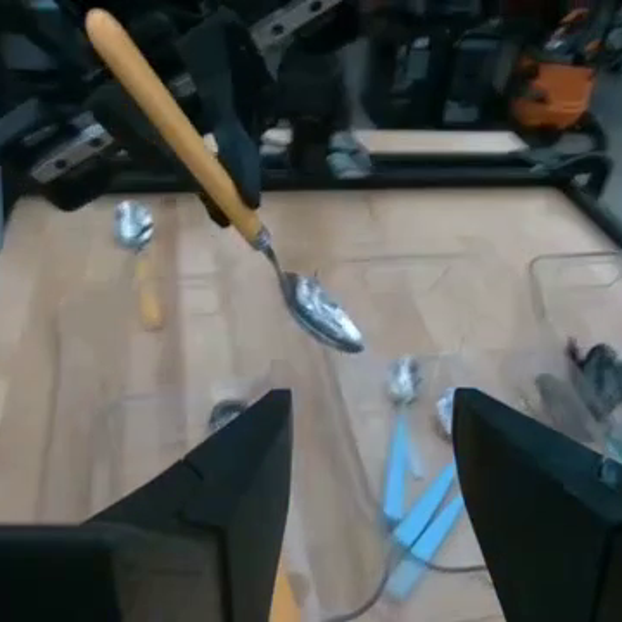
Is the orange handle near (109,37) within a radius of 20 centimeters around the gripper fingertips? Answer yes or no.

Yes

